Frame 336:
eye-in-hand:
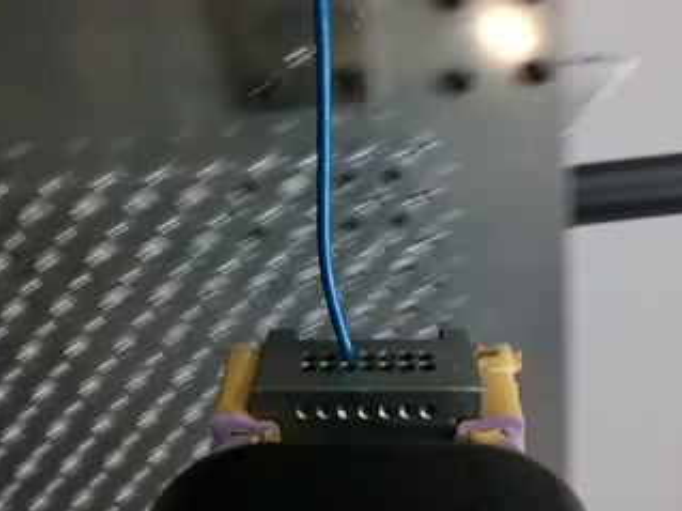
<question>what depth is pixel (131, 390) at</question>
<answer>I'd estimate 284 mm.</answer>
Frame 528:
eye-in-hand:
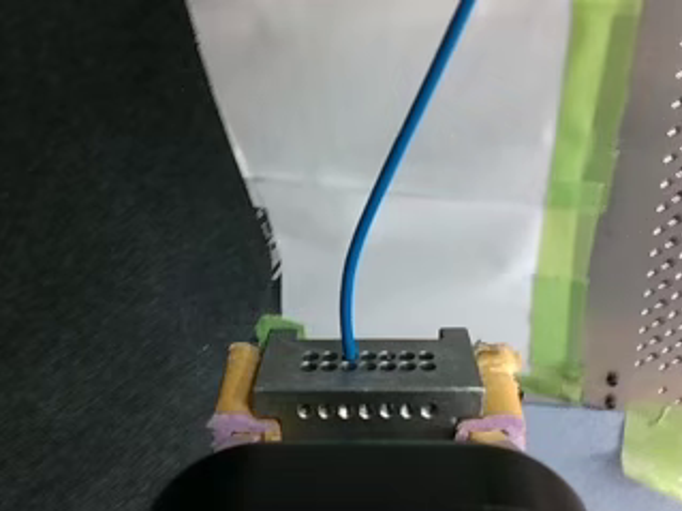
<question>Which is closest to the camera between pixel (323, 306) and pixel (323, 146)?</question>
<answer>Pixel (323, 146) is closer.</answer>
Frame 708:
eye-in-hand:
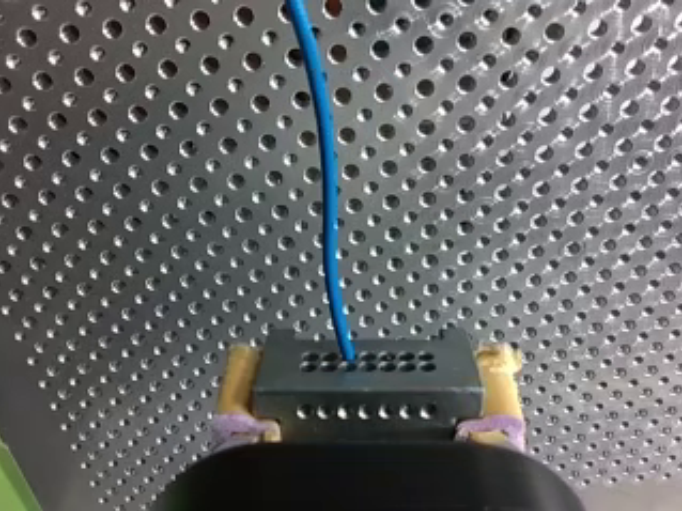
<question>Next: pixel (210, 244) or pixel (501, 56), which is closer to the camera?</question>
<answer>Pixel (501, 56) sits closer.</answer>
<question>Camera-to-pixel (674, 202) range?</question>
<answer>345 mm or so.</answer>
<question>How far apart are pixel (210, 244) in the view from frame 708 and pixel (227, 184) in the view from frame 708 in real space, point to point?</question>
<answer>Close to 40 mm.</answer>
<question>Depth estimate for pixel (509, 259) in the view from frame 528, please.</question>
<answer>About 538 mm.</answer>
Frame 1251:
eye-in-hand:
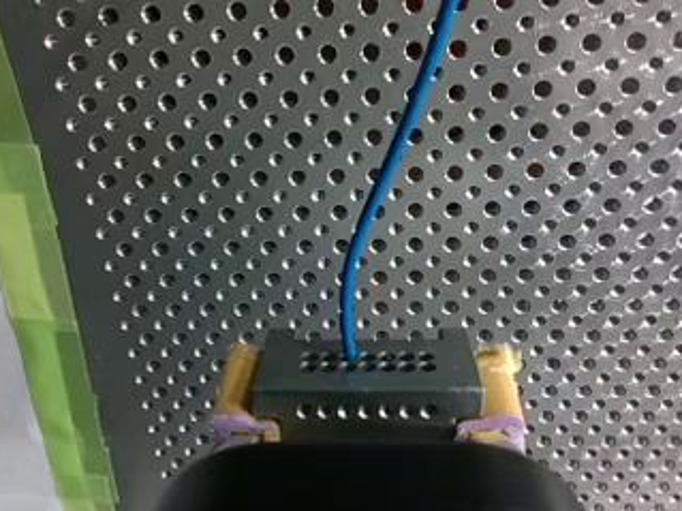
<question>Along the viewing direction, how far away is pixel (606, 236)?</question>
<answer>The depth is 339 mm.</answer>
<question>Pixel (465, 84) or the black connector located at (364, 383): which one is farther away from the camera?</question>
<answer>That's pixel (465, 84).</answer>
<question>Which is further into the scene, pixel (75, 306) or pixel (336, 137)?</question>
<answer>Pixel (75, 306).</answer>
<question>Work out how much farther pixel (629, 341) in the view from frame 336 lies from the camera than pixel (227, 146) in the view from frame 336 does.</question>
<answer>That's about 69 mm.</answer>
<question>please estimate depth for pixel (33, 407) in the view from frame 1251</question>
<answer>Depth: 423 mm.</answer>
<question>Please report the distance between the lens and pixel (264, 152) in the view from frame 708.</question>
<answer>I'd say 331 mm.</answer>
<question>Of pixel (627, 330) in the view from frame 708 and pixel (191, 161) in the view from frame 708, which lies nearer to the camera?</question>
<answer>The closer one is pixel (191, 161) in the view from frame 708.</answer>
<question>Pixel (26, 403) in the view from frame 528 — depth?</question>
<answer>429 mm.</answer>
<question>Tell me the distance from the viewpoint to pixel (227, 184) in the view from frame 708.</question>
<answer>Maybe 341 mm.</answer>
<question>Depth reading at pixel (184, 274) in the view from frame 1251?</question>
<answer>366 mm from the camera.</answer>
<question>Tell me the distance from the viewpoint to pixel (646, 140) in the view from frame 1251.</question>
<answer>It's roughly 311 mm from the lens.</answer>
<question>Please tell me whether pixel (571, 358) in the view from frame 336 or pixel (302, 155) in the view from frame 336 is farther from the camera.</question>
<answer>That's pixel (571, 358) in the view from frame 336.</answer>
